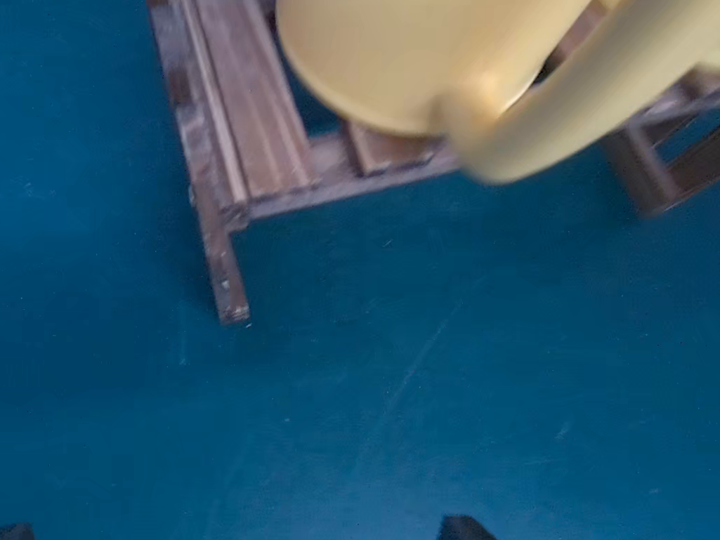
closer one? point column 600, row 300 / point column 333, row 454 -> point column 333, row 454
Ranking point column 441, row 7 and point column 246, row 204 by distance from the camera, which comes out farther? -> point column 246, row 204
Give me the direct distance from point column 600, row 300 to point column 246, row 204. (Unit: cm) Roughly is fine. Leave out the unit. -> 26
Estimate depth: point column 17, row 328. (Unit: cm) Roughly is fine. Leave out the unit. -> 24
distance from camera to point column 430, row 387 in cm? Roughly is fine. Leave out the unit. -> 29
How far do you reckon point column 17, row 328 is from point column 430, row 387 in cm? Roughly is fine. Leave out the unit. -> 24
